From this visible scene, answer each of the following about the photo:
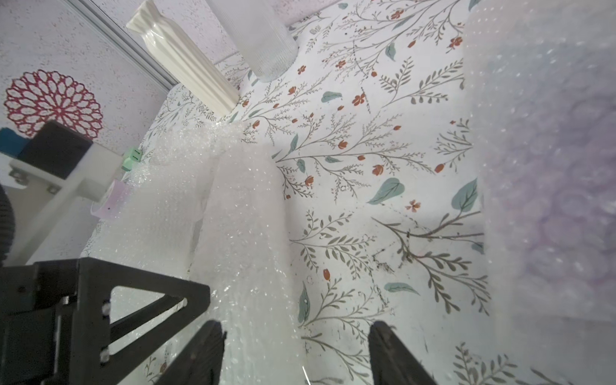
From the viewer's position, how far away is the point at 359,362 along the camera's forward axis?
0.616ft

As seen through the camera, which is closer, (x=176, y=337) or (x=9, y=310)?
(x=9, y=310)

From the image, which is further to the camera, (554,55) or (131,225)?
(131,225)

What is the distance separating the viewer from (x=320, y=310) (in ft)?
0.716

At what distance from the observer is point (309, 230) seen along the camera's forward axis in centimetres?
26.1

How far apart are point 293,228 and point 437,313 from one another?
0.483ft

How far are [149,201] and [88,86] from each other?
389 mm

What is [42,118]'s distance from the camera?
539 millimetres

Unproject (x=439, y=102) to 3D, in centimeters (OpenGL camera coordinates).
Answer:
(12.6, 8.2, -25.2)

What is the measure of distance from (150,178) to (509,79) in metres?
0.567

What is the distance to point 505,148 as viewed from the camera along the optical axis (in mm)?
128

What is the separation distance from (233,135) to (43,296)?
0.316 m

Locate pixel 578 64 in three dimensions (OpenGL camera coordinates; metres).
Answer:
(0.123, 0.054, -0.122)

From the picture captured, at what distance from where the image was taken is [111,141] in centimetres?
65.1

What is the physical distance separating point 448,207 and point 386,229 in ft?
0.161

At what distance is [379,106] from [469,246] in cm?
16.5

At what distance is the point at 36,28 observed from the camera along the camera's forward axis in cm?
53.0

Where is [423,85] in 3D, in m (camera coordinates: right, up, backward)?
(0.119, 0.104, -0.271)

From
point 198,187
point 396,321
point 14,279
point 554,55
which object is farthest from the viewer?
point 198,187

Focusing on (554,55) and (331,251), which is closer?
(554,55)

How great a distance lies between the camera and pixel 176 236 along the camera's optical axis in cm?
37.8

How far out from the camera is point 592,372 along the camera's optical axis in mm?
136

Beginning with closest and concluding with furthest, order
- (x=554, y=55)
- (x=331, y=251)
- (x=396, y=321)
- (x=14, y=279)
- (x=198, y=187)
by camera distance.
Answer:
1. (x=14, y=279)
2. (x=554, y=55)
3. (x=396, y=321)
4. (x=331, y=251)
5. (x=198, y=187)
